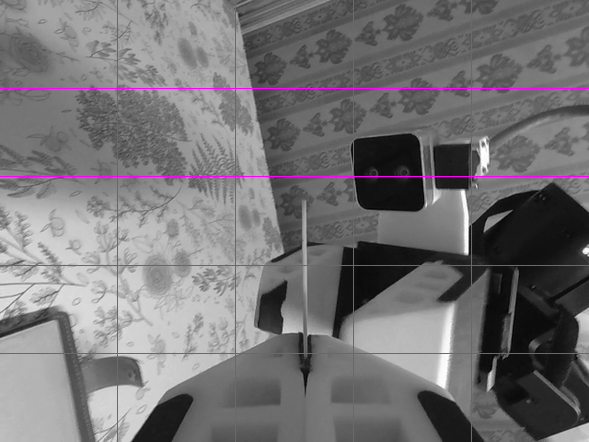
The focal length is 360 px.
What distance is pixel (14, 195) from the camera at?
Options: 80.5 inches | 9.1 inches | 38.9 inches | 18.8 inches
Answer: 9.1 inches
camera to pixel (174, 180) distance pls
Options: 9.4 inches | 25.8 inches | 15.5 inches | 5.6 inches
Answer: 15.5 inches
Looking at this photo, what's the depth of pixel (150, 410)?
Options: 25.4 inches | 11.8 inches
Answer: 11.8 inches
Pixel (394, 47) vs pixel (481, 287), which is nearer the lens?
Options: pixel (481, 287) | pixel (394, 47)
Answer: pixel (481, 287)
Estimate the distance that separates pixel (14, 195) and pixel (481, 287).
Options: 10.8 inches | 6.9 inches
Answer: 10.8 inches
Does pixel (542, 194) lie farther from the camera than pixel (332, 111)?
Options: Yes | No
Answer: No
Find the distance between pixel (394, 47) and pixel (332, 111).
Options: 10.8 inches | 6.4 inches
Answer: 6.4 inches
